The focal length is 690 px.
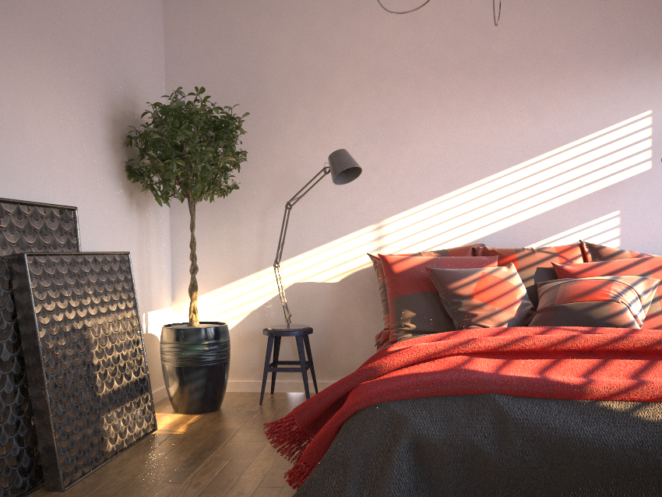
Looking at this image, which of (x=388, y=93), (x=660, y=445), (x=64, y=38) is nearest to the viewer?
(x=660, y=445)

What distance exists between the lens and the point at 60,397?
2.98 meters

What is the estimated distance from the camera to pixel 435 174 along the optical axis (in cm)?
472

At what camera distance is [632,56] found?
4543 millimetres

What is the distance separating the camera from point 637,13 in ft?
14.9

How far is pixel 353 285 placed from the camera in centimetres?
479

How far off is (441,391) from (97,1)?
298 cm

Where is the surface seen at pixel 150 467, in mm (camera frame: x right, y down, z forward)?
(-846, 1024, 3183)

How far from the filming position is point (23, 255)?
2882 millimetres

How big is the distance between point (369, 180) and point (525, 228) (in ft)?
3.60

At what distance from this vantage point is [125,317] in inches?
147

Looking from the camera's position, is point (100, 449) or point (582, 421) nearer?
point (582, 421)

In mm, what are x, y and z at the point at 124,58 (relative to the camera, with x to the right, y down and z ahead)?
(-1271, -1163, 4317)

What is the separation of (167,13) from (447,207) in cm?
240

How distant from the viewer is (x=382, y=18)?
4768 mm

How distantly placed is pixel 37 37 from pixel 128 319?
1.48 metres

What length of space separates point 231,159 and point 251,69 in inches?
41.3

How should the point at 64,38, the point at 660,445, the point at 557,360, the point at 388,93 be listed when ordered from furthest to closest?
1. the point at 388,93
2. the point at 64,38
3. the point at 557,360
4. the point at 660,445

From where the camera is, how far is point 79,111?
12.2ft

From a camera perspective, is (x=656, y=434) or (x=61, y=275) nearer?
(x=656, y=434)

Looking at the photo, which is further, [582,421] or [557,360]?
[557,360]

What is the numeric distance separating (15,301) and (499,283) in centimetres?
254

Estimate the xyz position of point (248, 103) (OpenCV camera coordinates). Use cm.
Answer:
(-58, -101, 490)
